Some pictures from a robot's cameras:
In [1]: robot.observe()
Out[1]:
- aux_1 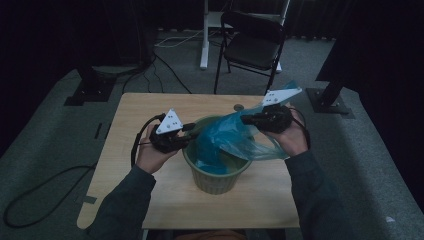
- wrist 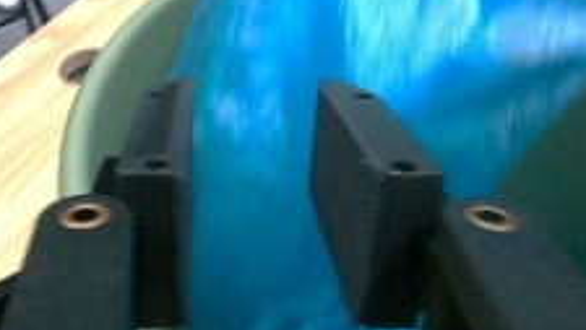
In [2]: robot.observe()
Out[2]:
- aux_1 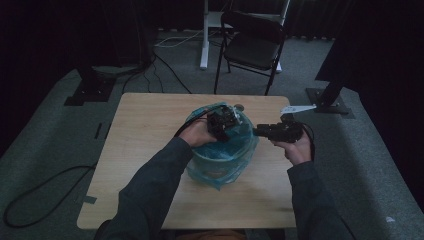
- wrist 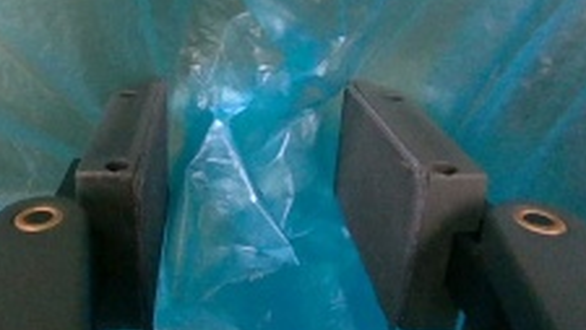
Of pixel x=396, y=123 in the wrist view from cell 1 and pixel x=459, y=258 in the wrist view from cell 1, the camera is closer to pixel x=459, y=258 in the wrist view from cell 1.
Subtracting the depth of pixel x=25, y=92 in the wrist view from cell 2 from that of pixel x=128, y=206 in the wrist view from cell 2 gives -4.7 cm.
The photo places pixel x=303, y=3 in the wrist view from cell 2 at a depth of 11.4 cm.
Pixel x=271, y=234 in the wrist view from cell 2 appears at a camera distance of 12.6 cm.
